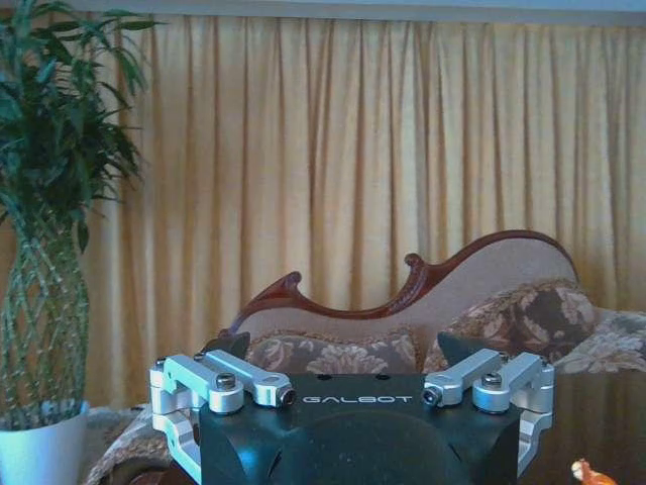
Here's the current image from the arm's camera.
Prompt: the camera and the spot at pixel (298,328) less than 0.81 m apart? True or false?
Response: False

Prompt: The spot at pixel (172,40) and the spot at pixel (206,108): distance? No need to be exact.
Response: 0.4 m

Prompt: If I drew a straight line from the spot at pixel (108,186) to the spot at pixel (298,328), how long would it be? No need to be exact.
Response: 1.4 m

